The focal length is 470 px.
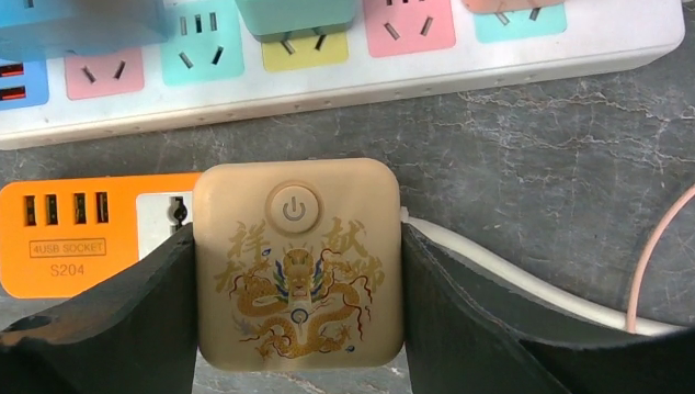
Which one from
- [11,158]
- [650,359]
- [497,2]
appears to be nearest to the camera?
[650,359]

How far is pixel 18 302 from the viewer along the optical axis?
0.708 ft

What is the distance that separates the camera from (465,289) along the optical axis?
0.096m

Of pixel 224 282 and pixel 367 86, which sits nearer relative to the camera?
pixel 224 282

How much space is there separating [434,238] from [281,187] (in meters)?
0.106

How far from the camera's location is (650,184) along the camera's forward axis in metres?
0.216

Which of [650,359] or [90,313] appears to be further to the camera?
[90,313]

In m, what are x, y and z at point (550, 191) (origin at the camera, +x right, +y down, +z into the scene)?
(0.089, -0.003, 0.216)

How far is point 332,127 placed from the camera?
21.5 centimetres

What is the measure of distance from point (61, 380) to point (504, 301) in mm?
73

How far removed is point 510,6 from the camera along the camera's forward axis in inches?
7.05

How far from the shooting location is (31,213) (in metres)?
0.187

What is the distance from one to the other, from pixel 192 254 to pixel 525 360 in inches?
3.42

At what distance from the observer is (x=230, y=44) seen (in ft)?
0.606

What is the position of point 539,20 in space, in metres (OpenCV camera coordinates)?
(0.073, -0.068, 0.185)

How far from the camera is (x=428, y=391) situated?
4.61 inches

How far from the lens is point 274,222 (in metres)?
0.124

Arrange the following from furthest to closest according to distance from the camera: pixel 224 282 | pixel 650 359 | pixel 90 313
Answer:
1. pixel 224 282
2. pixel 90 313
3. pixel 650 359

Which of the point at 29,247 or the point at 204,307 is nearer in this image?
the point at 204,307

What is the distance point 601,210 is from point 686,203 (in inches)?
1.41

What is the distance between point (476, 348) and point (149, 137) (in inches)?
7.18

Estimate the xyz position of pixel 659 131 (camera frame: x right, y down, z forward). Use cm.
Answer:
(13.5, -2.9, 21.6)

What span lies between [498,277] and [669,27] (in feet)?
0.381
